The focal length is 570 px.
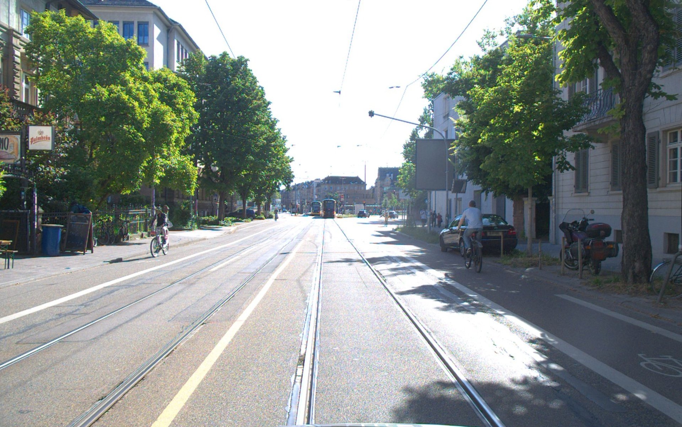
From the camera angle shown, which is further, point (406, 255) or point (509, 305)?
point (406, 255)

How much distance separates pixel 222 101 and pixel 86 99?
2645 cm

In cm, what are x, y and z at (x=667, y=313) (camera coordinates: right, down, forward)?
(496, 152, 888)

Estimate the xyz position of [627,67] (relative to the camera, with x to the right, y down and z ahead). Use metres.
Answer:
(5.45, -2.62, 11.12)

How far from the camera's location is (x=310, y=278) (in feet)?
41.7

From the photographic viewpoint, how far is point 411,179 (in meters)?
43.5

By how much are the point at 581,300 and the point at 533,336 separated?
350 centimetres

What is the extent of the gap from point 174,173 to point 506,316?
24.0m

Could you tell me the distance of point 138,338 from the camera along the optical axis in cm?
682

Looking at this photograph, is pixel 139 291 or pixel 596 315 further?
pixel 139 291

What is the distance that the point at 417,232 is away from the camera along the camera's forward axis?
36.9 meters

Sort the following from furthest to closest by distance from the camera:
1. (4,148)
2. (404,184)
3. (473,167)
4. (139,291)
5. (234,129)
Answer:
(234,129)
(404,184)
(473,167)
(4,148)
(139,291)

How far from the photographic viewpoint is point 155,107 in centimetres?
2577

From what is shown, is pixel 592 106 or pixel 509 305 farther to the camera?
pixel 592 106

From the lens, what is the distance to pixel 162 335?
22.8 feet

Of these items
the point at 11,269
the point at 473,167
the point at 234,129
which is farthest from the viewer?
the point at 234,129

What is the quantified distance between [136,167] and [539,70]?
16.6 metres

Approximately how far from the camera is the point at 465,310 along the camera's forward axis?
8709 mm

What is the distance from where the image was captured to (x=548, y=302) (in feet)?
31.7

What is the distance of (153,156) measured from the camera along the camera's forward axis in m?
26.5

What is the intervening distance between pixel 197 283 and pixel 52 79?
21.1 meters

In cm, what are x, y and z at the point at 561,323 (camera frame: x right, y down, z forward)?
(299, 150, 799)

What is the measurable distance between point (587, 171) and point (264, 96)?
35969 mm
